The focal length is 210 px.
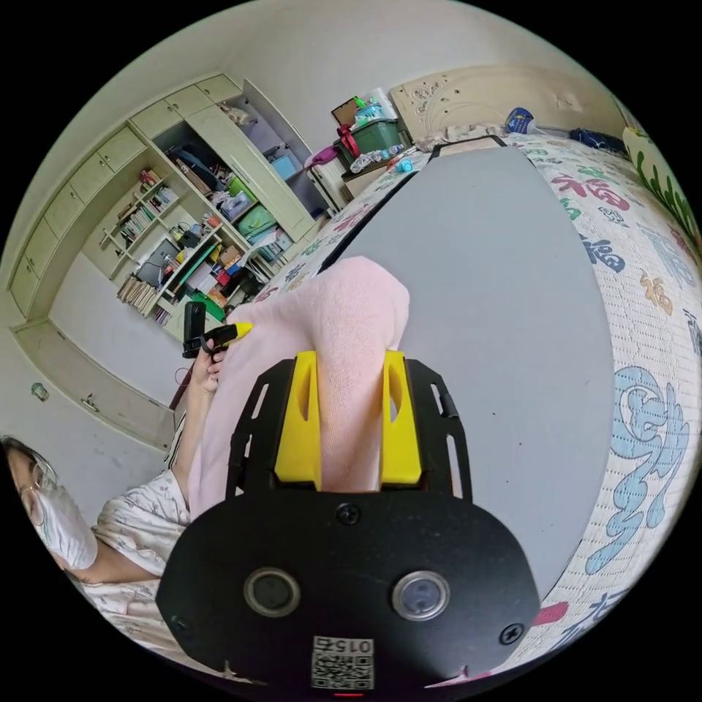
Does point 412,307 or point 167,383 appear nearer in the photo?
point 412,307

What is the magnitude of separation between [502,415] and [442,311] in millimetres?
140

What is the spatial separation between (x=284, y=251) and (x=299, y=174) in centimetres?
133.7

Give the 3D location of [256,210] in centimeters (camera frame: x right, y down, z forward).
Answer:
(-120.8, -188.3, 214.7)

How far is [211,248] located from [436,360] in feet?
9.332

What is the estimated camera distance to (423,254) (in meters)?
0.315

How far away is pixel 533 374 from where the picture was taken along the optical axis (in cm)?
13.2

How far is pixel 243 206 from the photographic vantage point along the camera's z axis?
2.003 meters

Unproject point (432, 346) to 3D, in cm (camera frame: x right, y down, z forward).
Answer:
(9.1, -0.9, 21.2)

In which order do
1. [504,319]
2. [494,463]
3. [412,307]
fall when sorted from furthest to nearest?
[412,307], [504,319], [494,463]

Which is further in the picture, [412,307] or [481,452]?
[412,307]

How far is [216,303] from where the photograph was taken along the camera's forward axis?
236.9 centimetres

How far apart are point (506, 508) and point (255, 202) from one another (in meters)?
3.158

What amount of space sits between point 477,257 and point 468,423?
23.8 cm

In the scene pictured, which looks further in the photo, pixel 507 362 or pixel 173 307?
pixel 173 307

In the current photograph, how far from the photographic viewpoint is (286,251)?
2.578 metres

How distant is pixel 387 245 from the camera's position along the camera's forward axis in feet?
1.295

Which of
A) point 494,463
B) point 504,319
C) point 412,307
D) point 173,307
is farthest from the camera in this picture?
point 173,307

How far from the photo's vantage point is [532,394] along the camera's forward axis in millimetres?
125

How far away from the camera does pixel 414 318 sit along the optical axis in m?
0.247

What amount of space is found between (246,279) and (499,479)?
9.602ft

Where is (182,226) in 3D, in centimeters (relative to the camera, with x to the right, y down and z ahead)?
(-228.1, -176.8, 193.2)

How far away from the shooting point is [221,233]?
2.021 m
